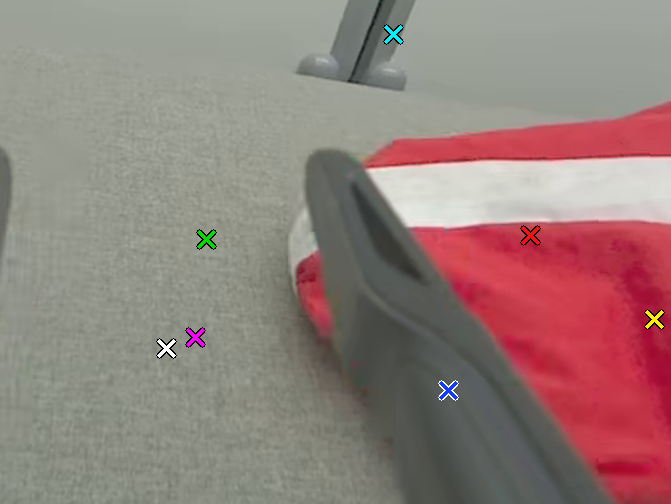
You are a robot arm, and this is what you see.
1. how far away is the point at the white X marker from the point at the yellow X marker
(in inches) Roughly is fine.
6 inches
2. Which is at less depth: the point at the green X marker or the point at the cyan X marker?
The point at the green X marker
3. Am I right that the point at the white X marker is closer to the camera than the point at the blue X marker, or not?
No
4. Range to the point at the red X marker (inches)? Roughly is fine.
10 inches
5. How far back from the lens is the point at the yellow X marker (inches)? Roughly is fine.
10 inches
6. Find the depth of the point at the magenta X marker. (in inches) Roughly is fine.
11 inches
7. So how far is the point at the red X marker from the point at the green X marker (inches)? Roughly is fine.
5 inches
